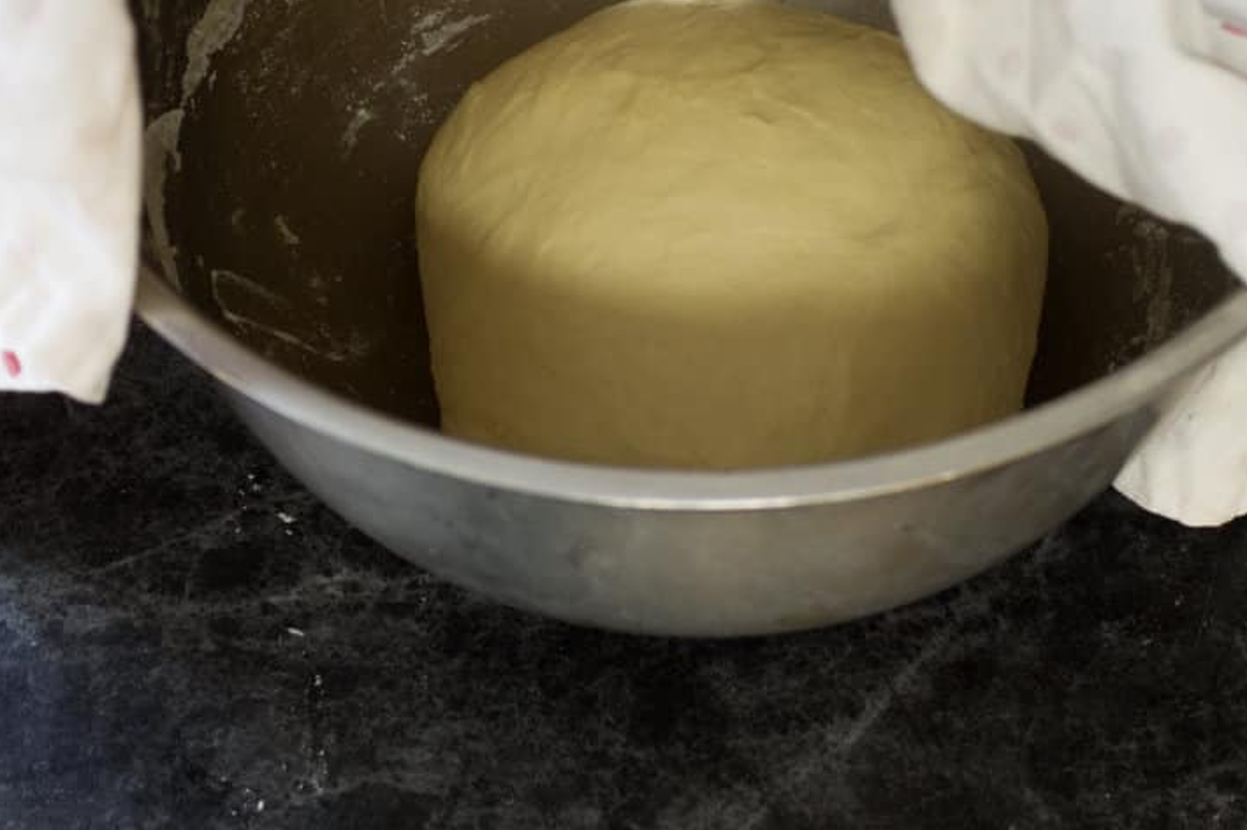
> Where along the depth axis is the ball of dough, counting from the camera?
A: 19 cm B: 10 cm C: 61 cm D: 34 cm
C
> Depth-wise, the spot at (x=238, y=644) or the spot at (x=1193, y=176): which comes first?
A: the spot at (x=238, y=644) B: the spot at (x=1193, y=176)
B
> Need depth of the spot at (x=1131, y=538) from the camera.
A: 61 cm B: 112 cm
A
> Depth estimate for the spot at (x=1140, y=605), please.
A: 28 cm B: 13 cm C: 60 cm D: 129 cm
C
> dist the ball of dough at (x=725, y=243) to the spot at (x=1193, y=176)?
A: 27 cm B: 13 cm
B
